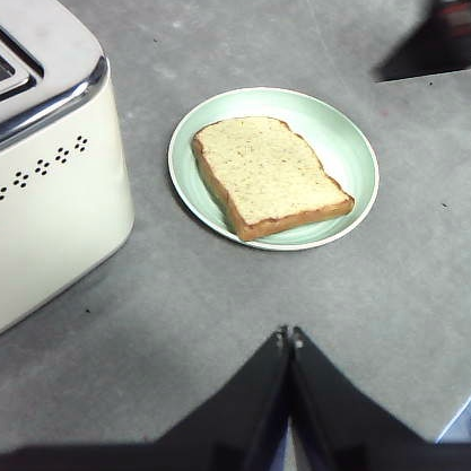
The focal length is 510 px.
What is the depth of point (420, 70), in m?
0.391
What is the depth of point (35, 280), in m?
0.359
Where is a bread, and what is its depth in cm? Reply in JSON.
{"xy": [271, 185], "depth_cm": 47.5}
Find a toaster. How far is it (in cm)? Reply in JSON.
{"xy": [25, 199], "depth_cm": 29.7}
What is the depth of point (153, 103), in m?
0.545
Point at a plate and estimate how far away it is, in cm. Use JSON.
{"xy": [346, 155], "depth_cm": 52.8}
